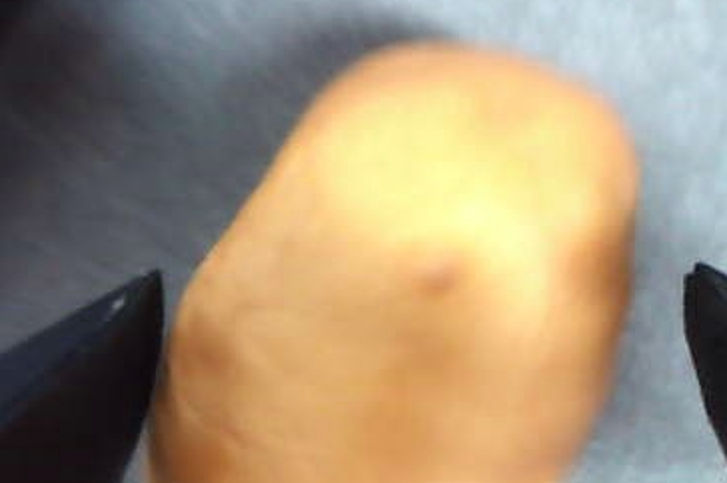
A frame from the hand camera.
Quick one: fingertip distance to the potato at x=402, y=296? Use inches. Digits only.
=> 1.0
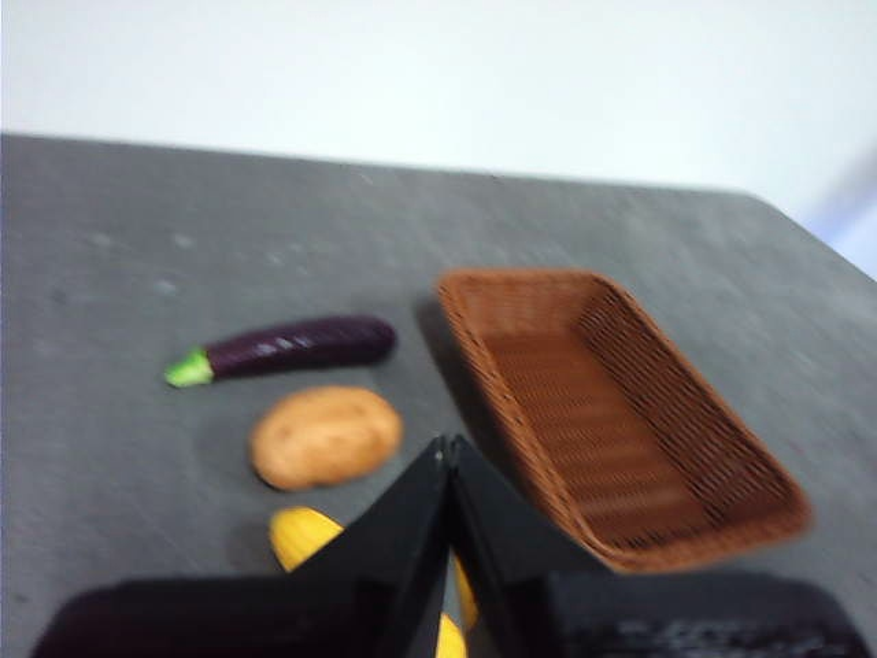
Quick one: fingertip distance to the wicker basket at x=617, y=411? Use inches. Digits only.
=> 17.0
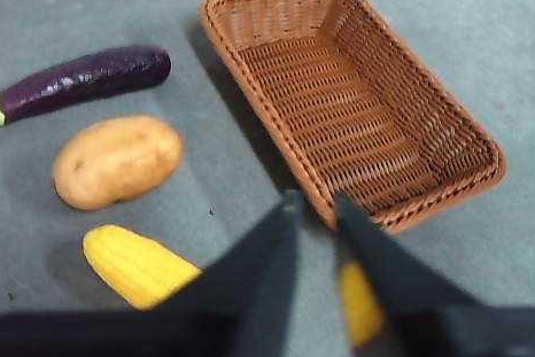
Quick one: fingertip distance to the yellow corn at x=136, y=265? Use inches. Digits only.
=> 9.9
